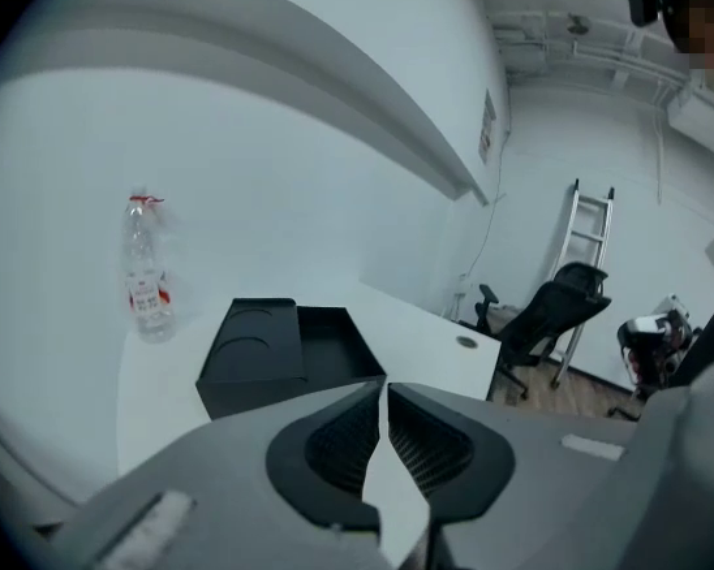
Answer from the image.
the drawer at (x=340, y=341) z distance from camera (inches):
17.0
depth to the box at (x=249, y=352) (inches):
10.4
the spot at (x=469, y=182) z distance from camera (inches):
45.9
